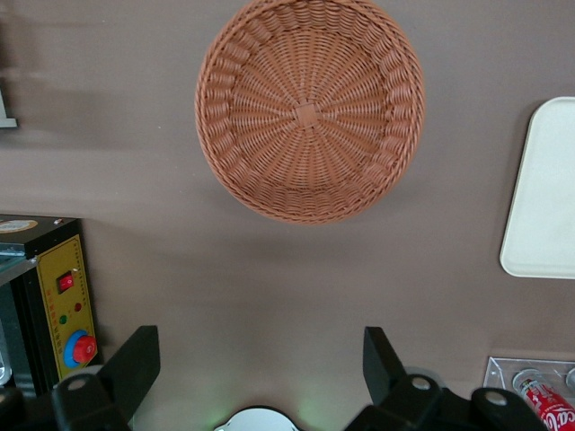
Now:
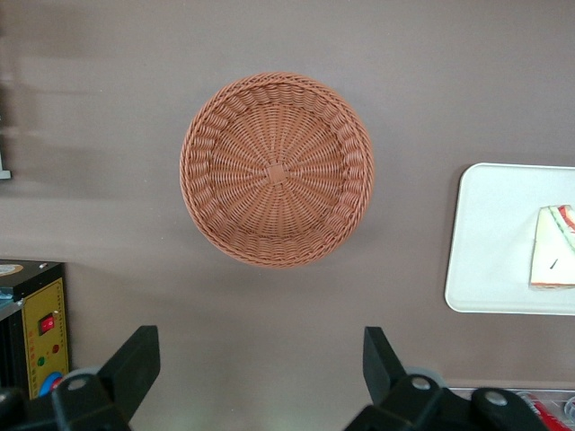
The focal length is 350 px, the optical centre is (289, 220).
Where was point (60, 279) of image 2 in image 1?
[77, 236]
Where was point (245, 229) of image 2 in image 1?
[271, 181]
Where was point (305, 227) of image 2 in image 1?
[340, 178]
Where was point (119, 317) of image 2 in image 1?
[140, 276]
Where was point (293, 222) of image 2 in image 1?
[326, 172]
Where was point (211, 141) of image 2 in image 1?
[231, 78]
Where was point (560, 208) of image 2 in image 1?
out of view
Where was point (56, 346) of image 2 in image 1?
[78, 304]
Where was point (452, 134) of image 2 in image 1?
[524, 60]
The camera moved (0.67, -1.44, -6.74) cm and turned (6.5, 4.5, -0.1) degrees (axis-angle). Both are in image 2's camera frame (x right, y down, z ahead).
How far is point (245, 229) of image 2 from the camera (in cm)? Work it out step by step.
In image 1: (271, 181)
Lens distortion: small
With the camera's turn undone = (271, 181) rotated by (-6.5, -4.5, 0.1) degrees = (243, 221)
Disparity in y = 221 - 229 = -8 px, too small to triangulate
Depth by eye ≈ 58.0 cm
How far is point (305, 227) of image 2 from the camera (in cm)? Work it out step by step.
In image 1: (340, 178)
Lens distortion: small
With the camera's turn undone = (340, 178) rotated by (-6.5, -4.5, 0.1) degrees = (312, 218)
Disparity in y = 218 - 227 = -9 px, too small to triangulate
Depth by eye ≈ 58.5 cm
